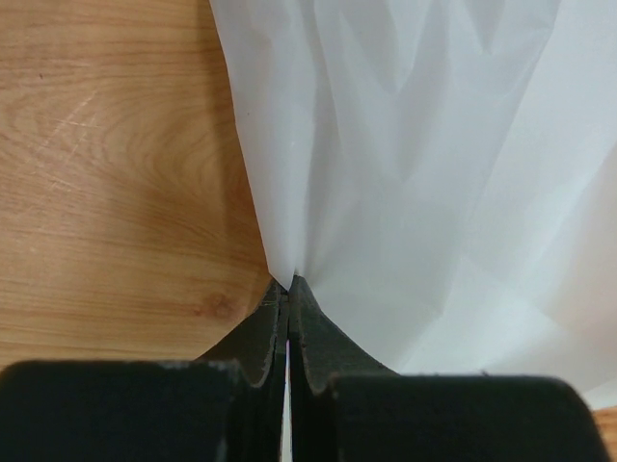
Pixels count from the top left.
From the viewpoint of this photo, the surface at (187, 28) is 0.123 m away.
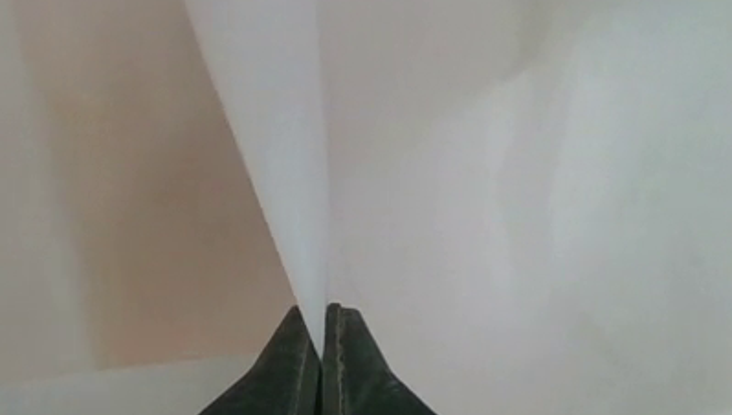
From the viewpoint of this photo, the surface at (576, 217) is 0.215 m away.
